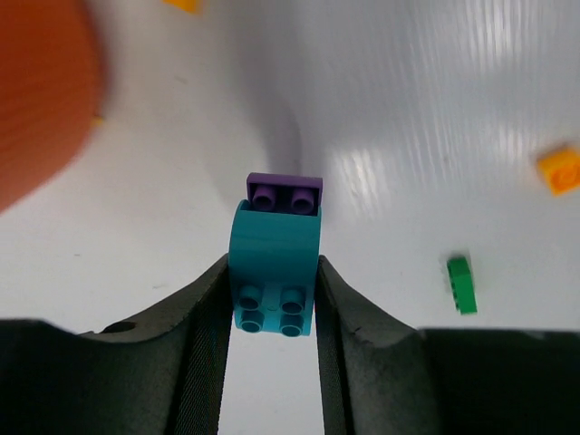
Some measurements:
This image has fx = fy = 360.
Prompt: Next: depth of the surface at [274, 112] minus depth of the surface at [376, 315]. Give it in mm. Roughly is fine. Just the number.
Response: 103

Prompt: Estimate how far from the lens the surface at [438, 111] is. Give it in mm. Roughly is fine. Just the number.
Response: 173

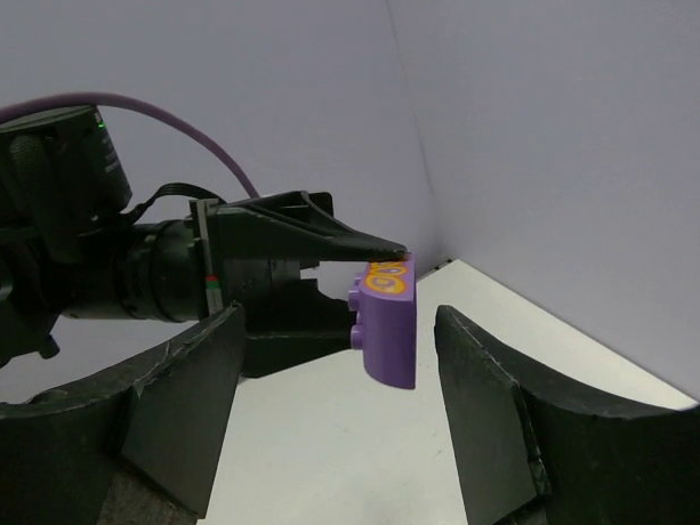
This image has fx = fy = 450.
Prompt: Next: depth of the surface at [82, 308] minus depth of the surface at [572, 445]. Give it in mm. Roughly is fine. Just the number.
Response: 198

Prompt: Estimate how far from the lens the surface at [370, 33] is. Give it in mm. Roughly is fine. Just the number.
Response: 670

